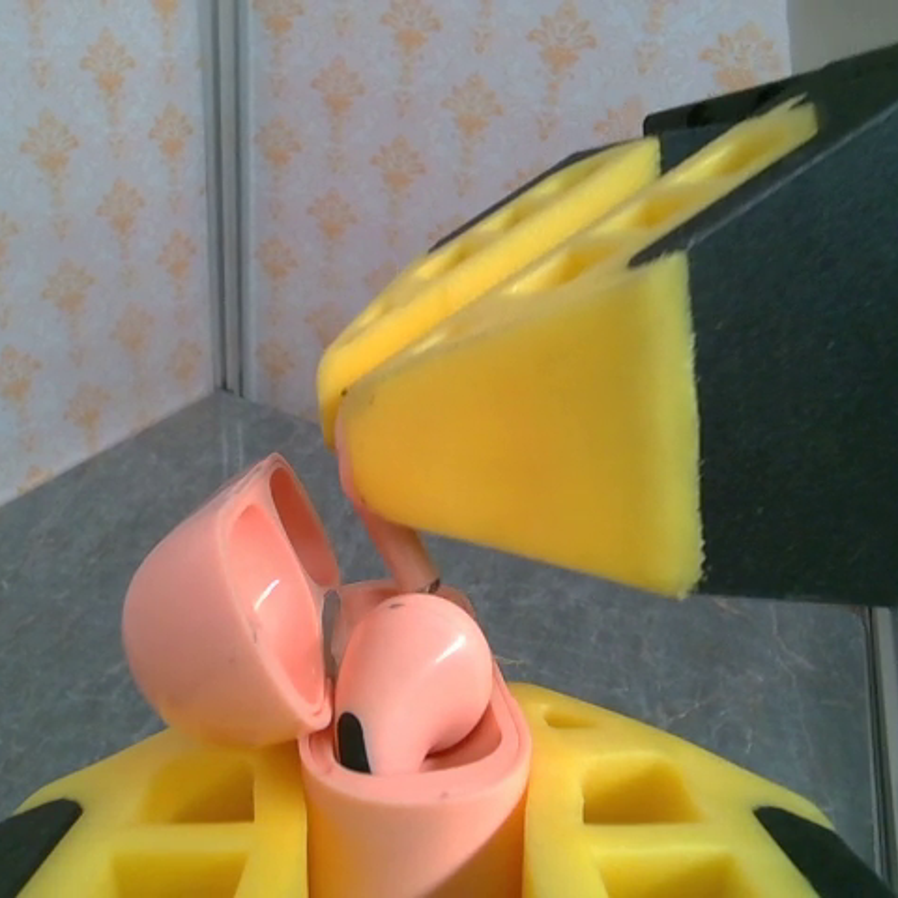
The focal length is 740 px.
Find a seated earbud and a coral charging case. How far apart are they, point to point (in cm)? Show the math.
Seated earbud: at (416, 672), depth ≈ 6.4 cm
Coral charging case: at (223, 599), depth ≈ 5.6 cm
Offset in the image plane ≈ 1.7 cm
Depth offset = 6.4 − 5.6 = 0.8 cm
Straight-line distance = √(offset in the image plane² + depth offset²) = √(1.7² + 0.8²) = 1.9 cm
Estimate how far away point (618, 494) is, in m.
0.073
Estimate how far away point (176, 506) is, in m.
0.671
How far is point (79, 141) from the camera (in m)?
0.638
